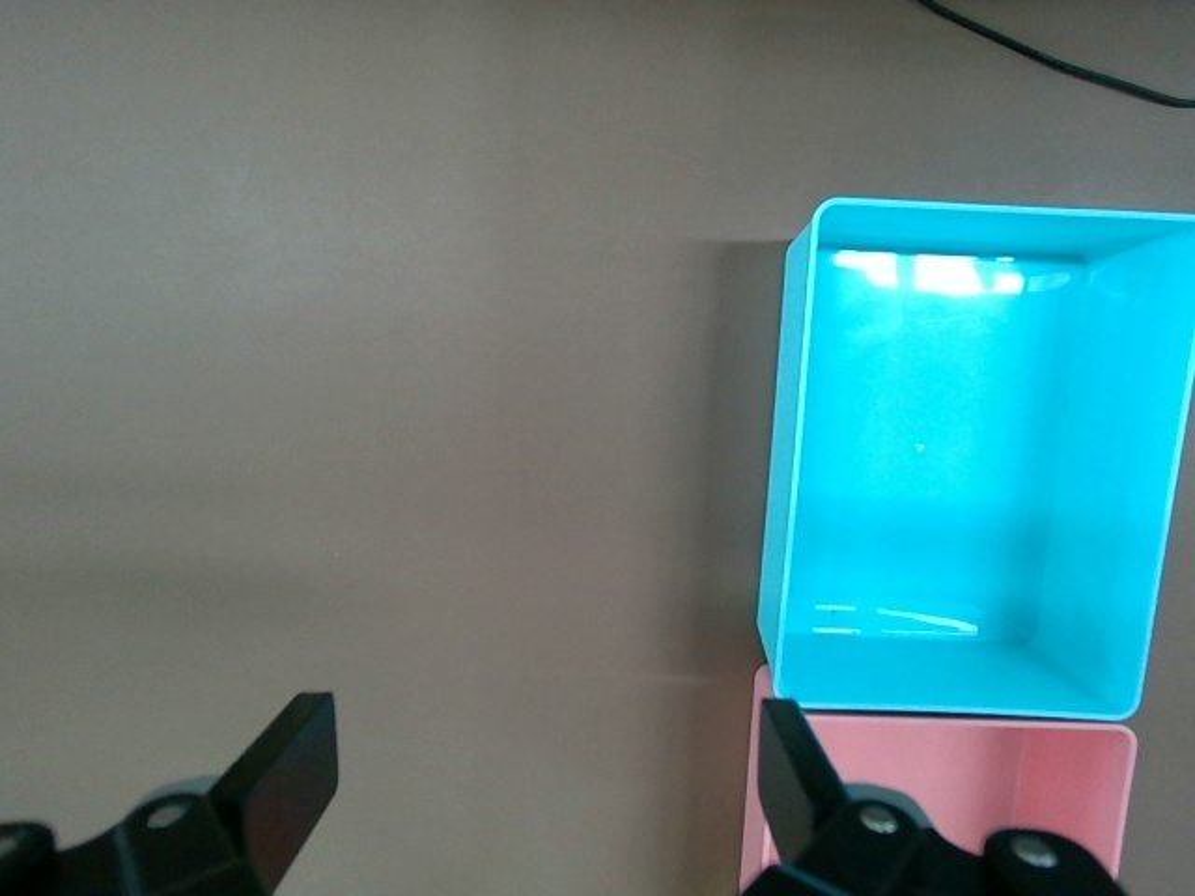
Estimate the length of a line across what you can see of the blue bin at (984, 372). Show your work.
True size ≈ 31.7 cm
Edge pixels: (961, 712), (993, 207)
Size in pixels = √((993 − 961)² + (712 − 207)²) = 506 px
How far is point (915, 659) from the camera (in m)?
0.531
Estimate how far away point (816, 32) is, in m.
0.503
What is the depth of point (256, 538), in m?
0.554
